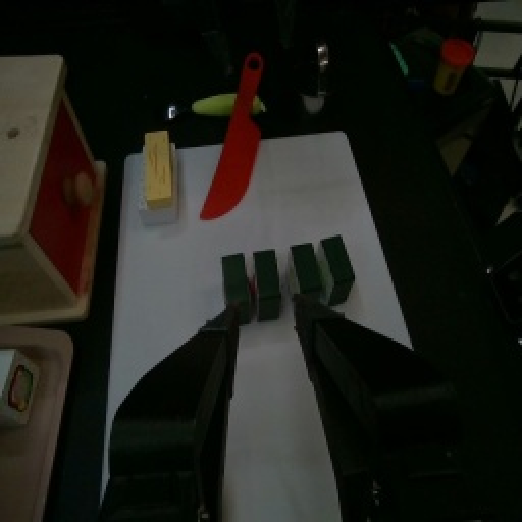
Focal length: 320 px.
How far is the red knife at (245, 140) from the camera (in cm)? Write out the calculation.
True size ≈ 3.8 cm
Endpoints: (227, 135), (258, 144)
Size in pixels = √((258 − 227)² + (144 − 135)²) = 32 px
Distance = focal length × true size ÷ size in pixels = 320 × 3.8 ÷ 32 = 38.0 cm
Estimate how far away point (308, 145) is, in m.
0.380
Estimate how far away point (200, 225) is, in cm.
33.4
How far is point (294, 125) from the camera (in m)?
0.393
